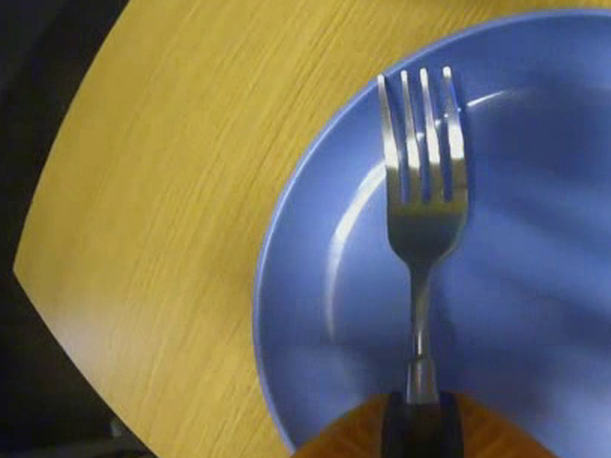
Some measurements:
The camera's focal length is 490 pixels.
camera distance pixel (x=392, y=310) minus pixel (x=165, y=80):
-10 cm
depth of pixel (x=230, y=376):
21 cm
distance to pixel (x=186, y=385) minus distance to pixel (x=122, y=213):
-4 cm
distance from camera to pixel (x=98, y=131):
30 cm
